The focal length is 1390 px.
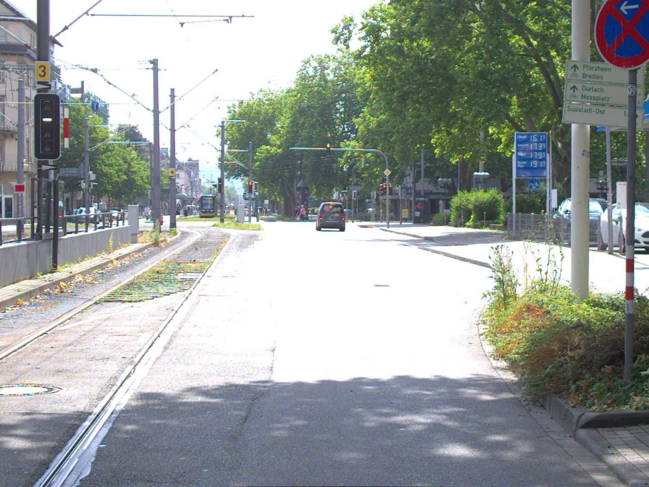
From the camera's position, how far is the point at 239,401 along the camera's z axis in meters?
11.0

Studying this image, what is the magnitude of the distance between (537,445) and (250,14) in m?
20.3

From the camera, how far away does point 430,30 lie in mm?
72314

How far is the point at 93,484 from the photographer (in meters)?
7.59

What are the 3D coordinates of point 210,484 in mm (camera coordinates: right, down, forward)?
(-625, 1312, 7623)

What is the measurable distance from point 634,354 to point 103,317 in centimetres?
964

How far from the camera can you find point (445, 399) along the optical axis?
11279mm

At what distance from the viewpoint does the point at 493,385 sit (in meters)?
12.0

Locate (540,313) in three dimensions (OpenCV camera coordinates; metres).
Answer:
(2.32, 0.75, 14.91)

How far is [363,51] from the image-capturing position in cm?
7123

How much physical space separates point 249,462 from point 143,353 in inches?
237

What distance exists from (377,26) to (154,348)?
192ft

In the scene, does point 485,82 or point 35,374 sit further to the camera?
point 485,82

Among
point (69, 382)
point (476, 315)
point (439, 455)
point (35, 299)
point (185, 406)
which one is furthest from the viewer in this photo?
point (35, 299)

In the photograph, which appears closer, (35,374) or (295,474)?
(295,474)

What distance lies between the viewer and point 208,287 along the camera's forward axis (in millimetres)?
25758

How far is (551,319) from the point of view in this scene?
47.8 feet

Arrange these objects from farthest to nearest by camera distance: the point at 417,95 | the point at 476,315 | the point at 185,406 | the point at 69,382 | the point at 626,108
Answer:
the point at 417,95
the point at 476,315
the point at 626,108
the point at 69,382
the point at 185,406

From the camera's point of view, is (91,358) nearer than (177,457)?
No

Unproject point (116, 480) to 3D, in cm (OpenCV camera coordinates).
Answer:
(-116, 131, 775)

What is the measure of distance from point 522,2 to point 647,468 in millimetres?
61354

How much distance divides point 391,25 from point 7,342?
58.1 meters

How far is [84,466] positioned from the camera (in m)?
8.13
